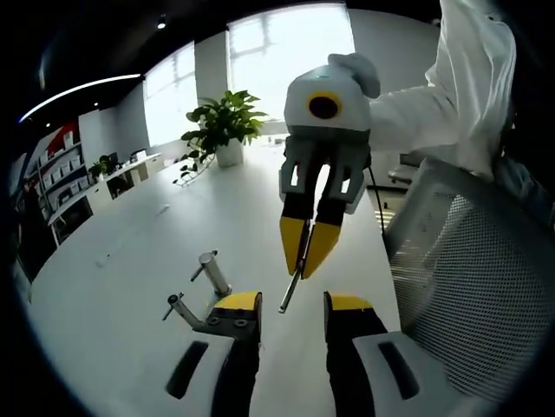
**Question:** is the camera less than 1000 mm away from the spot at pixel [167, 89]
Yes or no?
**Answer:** No

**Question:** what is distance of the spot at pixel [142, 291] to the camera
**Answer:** Approx. 211 mm

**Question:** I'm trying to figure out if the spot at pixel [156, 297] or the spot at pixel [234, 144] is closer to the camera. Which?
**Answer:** The spot at pixel [156, 297]

